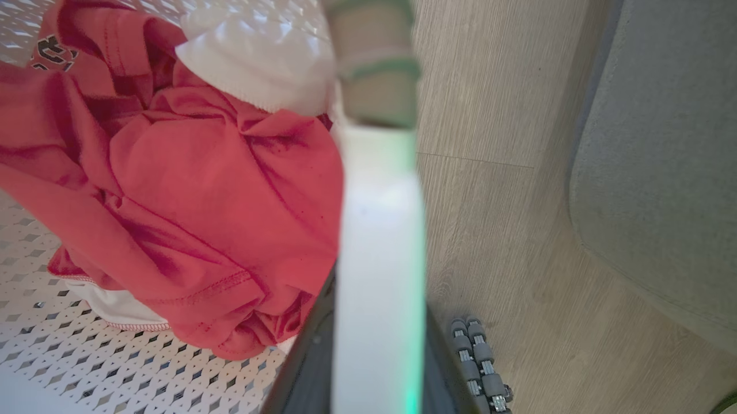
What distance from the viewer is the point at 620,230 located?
19.7 cm

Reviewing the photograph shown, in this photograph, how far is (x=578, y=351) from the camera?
0.46 m

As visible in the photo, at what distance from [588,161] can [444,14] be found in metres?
0.26

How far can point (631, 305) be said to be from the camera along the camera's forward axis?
43.2 centimetres

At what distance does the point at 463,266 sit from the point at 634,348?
0.33 metres

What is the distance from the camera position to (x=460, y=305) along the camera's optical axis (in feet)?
1.46

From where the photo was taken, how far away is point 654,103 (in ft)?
0.60

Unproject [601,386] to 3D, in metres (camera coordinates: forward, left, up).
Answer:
(0.477, -0.407, -0.315)

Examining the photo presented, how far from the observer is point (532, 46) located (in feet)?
1.16

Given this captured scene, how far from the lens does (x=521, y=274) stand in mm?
427

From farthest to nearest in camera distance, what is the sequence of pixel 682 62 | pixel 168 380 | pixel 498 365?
pixel 168 380 > pixel 498 365 > pixel 682 62

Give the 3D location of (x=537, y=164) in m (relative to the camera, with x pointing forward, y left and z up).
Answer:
(0.385, -0.232, 0.057)

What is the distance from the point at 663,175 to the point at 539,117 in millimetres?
227

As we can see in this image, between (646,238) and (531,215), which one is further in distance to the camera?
(531,215)

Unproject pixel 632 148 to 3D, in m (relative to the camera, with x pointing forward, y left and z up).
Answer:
(0.194, -0.187, 0.041)

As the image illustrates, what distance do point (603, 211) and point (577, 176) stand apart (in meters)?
0.05

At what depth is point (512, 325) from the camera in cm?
45.1

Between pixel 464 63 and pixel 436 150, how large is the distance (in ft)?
0.38

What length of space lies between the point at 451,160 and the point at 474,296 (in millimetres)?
215

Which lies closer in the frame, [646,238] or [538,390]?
[646,238]

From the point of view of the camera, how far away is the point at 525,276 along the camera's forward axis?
1.402ft

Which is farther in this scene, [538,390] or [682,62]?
[538,390]

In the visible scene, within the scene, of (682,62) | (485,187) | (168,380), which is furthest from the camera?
(168,380)
